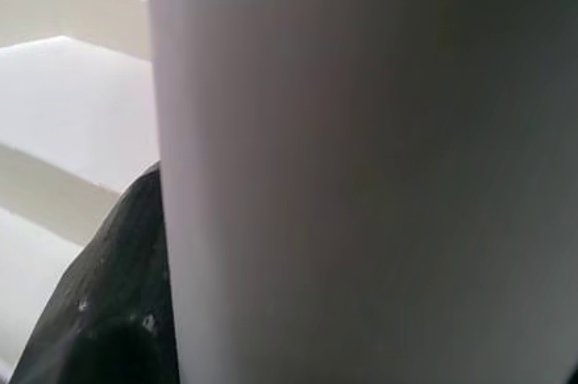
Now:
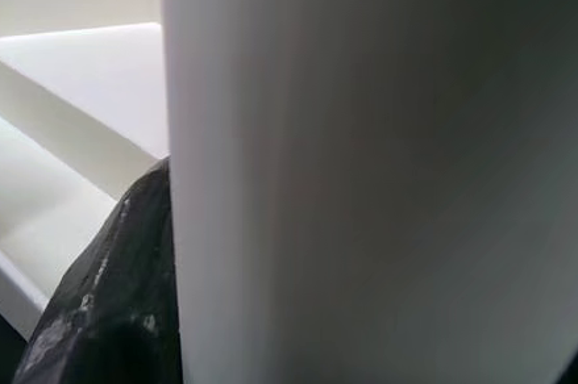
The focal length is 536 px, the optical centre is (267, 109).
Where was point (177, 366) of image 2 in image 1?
on the gripper
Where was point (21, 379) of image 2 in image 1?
on the gripper
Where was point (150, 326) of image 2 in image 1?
on the gripper
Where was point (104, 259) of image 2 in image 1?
on the gripper
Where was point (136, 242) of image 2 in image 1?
on the gripper
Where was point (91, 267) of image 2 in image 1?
on the gripper
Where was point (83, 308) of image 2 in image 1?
on the gripper
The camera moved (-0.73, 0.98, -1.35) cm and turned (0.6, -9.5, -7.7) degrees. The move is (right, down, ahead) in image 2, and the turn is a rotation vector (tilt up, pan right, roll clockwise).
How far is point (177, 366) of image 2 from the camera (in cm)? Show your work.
Same point in image 1: it moves with the camera, so can't triangulate
Depth ≈ 6.0 cm
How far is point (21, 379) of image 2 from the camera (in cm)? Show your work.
Same point in image 1: it moves with the camera, so can't triangulate
Depth ≈ 5.7 cm
